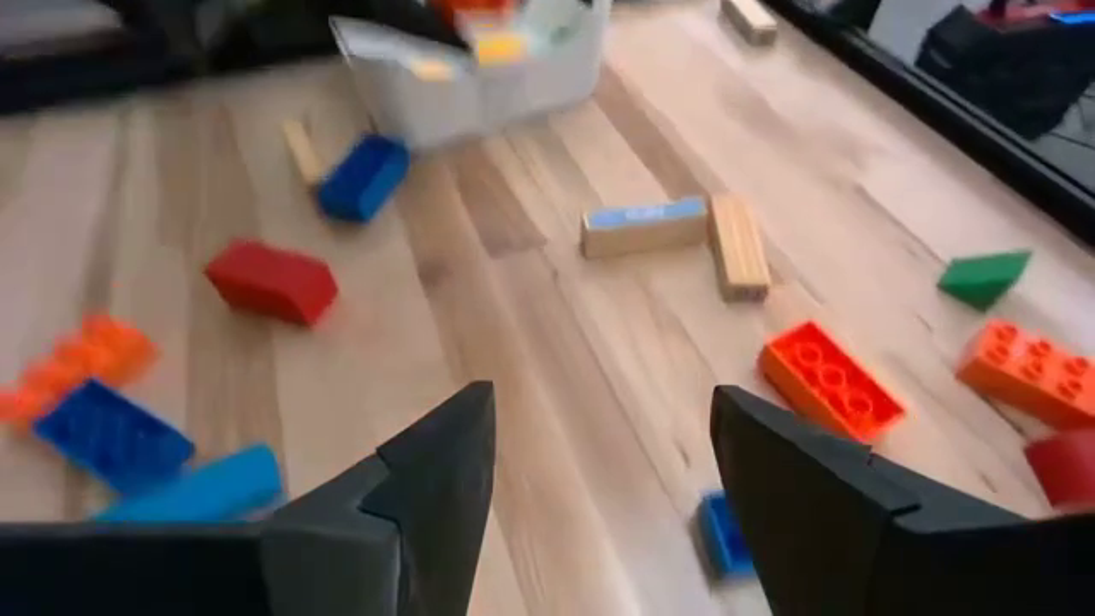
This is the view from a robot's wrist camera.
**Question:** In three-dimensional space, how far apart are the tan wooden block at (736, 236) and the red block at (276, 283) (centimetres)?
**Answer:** 26.4

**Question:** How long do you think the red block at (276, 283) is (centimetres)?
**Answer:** 6.7

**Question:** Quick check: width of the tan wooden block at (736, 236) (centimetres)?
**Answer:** 3.0

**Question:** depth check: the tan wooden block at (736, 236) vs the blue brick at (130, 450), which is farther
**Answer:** tan wooden block

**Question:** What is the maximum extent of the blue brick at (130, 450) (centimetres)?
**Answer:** 6.6

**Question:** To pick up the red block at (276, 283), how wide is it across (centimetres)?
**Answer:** 3.9

